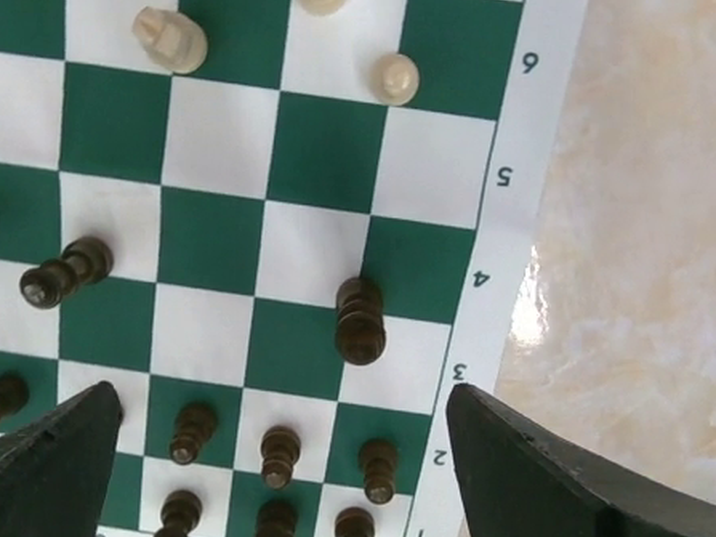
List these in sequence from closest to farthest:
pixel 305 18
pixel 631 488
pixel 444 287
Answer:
pixel 631 488, pixel 305 18, pixel 444 287

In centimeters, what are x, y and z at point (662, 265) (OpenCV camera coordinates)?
(10.8, -0.1, 23.4)

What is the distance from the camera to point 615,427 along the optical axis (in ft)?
0.816

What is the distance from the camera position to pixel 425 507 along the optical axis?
0.253 meters

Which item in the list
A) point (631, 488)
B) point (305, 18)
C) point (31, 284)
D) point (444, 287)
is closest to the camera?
point (631, 488)

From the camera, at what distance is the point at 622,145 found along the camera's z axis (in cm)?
22.4

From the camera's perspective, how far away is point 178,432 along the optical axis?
0.223m

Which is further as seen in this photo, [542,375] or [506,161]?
[542,375]

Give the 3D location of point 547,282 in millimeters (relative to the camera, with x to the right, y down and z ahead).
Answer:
(68, 6, 234)

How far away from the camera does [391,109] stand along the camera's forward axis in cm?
21.8

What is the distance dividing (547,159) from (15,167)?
18.6 centimetres

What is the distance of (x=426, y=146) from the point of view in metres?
0.220

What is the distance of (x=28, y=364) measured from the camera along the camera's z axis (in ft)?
0.770

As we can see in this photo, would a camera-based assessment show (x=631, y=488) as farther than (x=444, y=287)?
No

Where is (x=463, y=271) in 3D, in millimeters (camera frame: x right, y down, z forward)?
(37, 1, 230)

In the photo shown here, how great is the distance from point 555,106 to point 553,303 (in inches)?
2.72

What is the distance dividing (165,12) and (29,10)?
0.198 ft

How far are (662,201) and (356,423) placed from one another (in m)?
0.136

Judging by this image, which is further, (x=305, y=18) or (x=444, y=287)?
(x=444, y=287)

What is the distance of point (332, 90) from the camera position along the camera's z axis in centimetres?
21.6

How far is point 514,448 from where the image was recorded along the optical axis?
4.27 inches

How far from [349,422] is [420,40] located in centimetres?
14.0

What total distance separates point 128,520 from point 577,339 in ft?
0.643
